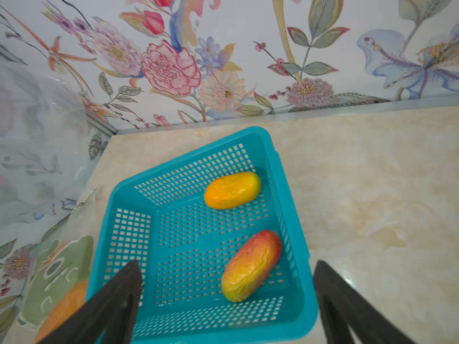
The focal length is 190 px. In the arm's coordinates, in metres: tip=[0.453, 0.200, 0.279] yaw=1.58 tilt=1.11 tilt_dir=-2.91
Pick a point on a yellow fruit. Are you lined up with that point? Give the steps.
Yellow fruit: at (235, 189)
Spot straight below the gripper: (301, 296)
Error right in the picture ≈ -0.076 m
Error up in the picture ≈ 0.150 m
Picture right, in the arm's axes = (cos(yaw), sin(yaw)) = (cos(1.58), sin(1.58)) = (-0.009, 1.000)
Picture up, in the arm's axes = (-sin(yaw), cos(yaw)) = (-1.000, -0.009)
Move = error right × picture right + error up × picture up = -0.076 × (-0.009, 1.000) + 0.150 × (-1.000, -0.009) = (-0.149, -0.077) m
Target = tip + move = (0.453, 0.200) + (-0.149, -0.077) = (0.304, 0.123) m
Distance to move = √((-0.149)² + (-0.077)²) = 0.168 m
Lined up (within 0.02 m)? 0.168 ≥ 0.02, so no
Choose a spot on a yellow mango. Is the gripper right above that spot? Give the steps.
Yellow mango: at (250, 265)
Spot straight below the gripper: (301, 296)
Error right in the picture ≈ -0.057 m
Error up in the picture ≈ 0.034 m
Picture right, in the arm's axes = (cos(yaw), sin(yaw)) = (cos(1.58), sin(1.58)) = (-0.009, 1.000)
Picture up, in the arm's axes = (-sin(yaw), cos(yaw)) = (-1.000, -0.009)
Move = error right × picture right + error up × picture up = -0.057 × (-0.009, 1.000) + 0.034 × (-1.000, -0.009) = (-0.033, -0.057) m
Target = tip + move = (0.453, 0.200) + (-0.033, -0.057) = (0.420, 0.143) m
Distance to move = √((-0.033)² + (-0.057)²) = 0.066 m
Lined up (within 0.02 m)? 0.066 ≥ 0.02, so no
